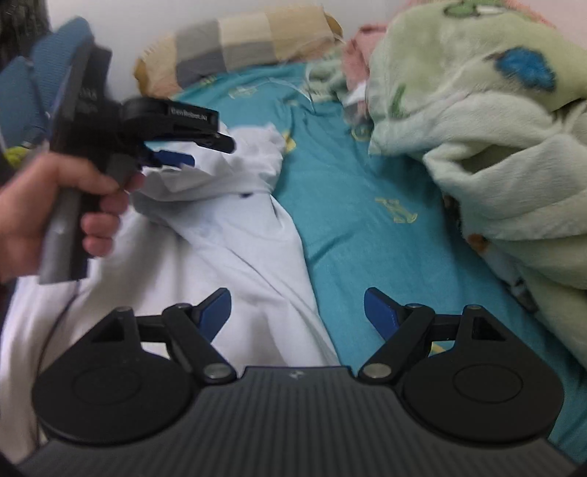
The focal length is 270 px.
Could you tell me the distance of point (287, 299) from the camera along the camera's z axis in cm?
18.6

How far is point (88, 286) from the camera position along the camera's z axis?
22.7cm

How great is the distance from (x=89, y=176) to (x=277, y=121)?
37.1 cm

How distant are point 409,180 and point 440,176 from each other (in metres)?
0.183

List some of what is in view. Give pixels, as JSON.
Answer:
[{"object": "blue chair", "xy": [37, 73]}]

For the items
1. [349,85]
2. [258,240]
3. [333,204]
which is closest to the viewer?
[258,240]

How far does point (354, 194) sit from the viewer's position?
0.326 m

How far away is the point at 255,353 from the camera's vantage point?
0.568 ft

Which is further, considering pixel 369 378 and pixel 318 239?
pixel 318 239

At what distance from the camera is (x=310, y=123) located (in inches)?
18.98

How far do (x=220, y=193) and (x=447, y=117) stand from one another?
0.228 m

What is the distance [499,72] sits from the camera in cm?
14.5

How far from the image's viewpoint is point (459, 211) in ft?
0.869

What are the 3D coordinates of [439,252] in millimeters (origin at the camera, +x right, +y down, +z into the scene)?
(147, 25, 258)

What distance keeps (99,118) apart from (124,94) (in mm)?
1189

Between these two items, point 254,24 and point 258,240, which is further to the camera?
point 254,24

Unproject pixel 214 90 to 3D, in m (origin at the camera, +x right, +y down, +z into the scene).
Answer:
(-0.235, -0.386, 0.672)

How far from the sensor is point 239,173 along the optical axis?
29.6 centimetres
